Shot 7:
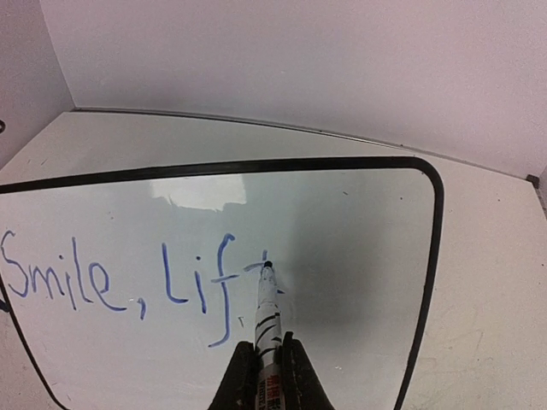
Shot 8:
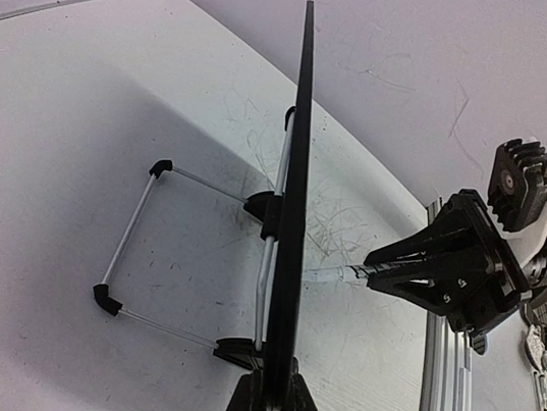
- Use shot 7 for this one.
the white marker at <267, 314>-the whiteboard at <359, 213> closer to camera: the white marker
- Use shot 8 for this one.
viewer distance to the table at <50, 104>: 11.3 inches
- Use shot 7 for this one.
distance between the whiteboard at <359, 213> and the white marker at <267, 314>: 2.6 inches
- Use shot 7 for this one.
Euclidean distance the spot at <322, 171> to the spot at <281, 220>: 1.2 inches
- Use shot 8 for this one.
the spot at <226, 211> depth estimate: 13.7 inches
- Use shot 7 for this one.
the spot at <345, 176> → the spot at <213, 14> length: 17.7 inches
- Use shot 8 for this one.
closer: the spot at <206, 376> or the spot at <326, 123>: the spot at <206, 376>
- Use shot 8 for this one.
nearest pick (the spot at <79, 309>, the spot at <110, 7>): the spot at <79, 309>
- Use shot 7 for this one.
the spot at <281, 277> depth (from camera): 5.7 inches
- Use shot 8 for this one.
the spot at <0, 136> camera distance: 9.3 inches
